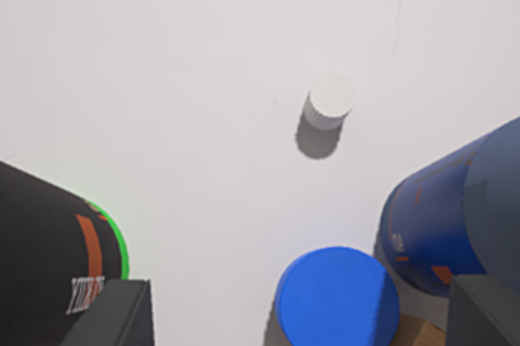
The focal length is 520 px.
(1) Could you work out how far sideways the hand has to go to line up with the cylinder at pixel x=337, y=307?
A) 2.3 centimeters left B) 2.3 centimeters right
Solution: B)
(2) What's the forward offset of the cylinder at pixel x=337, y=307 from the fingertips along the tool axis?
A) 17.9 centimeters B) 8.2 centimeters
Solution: B)
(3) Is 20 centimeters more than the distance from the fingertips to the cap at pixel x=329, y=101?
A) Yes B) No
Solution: A)
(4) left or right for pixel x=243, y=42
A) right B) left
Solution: B)
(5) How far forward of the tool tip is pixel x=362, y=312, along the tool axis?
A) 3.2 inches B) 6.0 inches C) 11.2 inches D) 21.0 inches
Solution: A)
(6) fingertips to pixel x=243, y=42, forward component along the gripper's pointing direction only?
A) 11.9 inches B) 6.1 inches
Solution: B)
